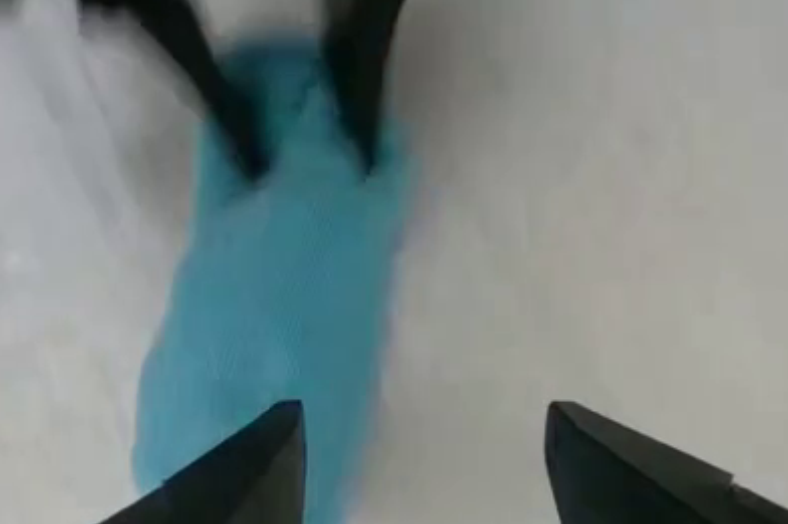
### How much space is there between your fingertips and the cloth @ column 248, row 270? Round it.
about 10 cm

